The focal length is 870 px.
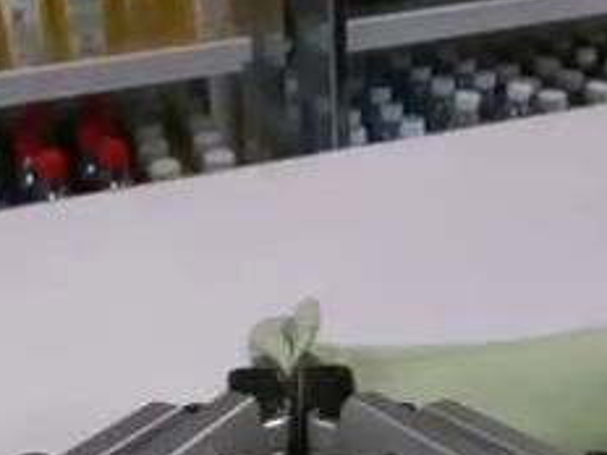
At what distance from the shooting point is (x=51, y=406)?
32.1 cm

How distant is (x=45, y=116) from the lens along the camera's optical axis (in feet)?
3.681

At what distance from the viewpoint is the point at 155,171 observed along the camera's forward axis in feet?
3.420

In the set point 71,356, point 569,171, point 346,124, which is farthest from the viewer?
point 346,124

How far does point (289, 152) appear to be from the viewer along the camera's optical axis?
981 millimetres

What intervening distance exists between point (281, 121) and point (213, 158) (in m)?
0.130

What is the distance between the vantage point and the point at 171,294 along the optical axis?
1.273ft

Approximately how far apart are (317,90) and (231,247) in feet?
1.779

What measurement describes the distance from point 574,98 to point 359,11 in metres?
0.380

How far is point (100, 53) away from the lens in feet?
3.169

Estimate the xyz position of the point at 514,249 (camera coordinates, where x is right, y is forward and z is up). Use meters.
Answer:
(0.098, 0.417, -0.010)

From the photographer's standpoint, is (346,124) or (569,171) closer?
(569,171)

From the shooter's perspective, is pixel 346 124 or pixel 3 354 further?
pixel 346 124

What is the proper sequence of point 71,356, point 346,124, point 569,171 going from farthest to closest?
point 346,124 > point 569,171 > point 71,356

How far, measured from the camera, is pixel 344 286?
0.391 metres

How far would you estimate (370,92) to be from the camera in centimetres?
125.5

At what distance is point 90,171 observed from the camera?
1046 millimetres

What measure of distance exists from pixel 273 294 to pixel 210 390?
0.069m

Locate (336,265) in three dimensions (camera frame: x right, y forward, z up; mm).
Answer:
(14, 407, -17)

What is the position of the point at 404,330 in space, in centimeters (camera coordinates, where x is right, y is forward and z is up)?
(4.0, 36.1, -4.2)

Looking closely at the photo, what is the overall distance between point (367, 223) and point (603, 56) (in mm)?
1074

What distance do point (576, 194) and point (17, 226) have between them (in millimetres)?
294

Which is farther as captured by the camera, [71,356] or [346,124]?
[346,124]
